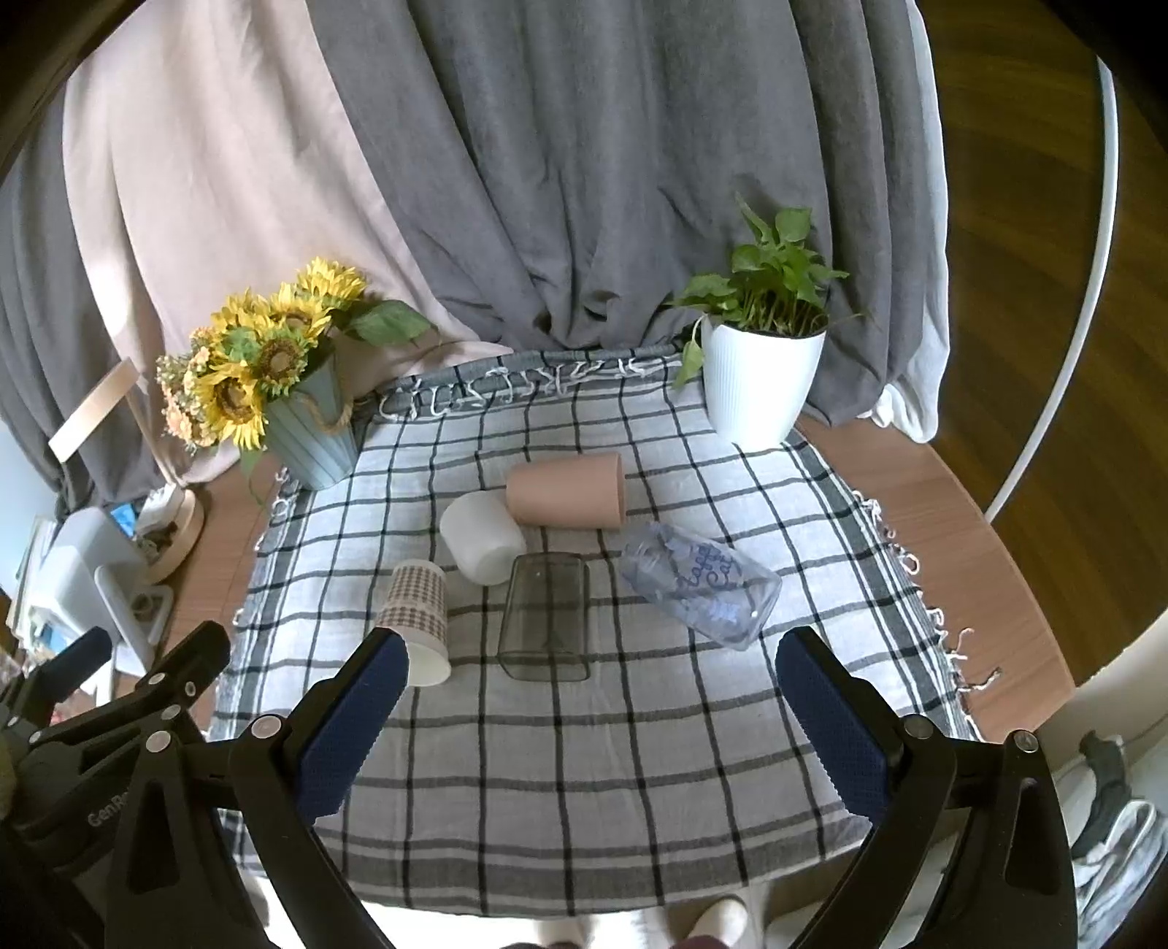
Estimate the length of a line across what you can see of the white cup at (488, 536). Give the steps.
Real size ≈ 6.4 cm
Endpoints: (450, 554), (516, 523)
Size in pixels = √((516 − 450)² + (554 − 523)²) = 73 px
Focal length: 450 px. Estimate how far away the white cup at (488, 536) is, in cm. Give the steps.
Distance = focal length × real size / size in pixels = 450 × 6.4 / 73 = 39.5 cm
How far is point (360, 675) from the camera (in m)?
0.08
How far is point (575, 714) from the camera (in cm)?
31.6
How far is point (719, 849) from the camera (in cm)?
23.2
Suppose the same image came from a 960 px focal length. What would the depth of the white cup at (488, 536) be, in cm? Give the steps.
Distance = focal length × real size / size in pixels = 960 × 6.4 / 73 = 84.2 cm
